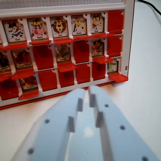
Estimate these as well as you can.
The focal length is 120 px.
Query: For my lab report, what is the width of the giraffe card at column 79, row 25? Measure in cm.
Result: about 2.4 cm
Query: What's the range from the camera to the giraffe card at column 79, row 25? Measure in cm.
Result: about 18.6 cm
